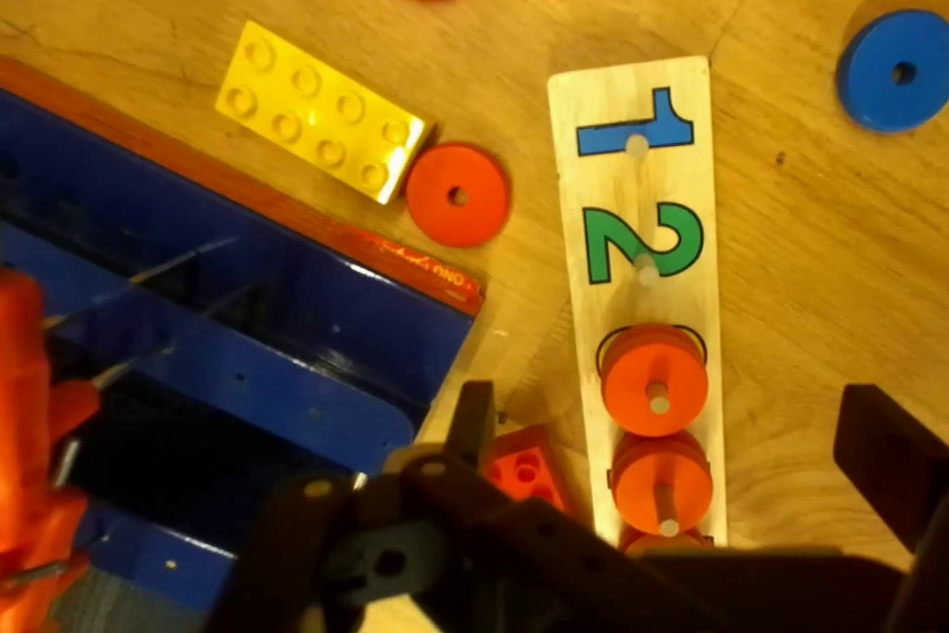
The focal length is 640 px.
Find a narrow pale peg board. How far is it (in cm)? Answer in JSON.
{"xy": [608, 180], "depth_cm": 22.4}
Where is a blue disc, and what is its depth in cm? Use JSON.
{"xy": [901, 72], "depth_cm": 21.6}
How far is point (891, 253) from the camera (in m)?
0.237
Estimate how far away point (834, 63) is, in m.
0.218
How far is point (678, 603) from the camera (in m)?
0.075
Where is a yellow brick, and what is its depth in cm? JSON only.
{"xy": [321, 114], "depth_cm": 21.2}
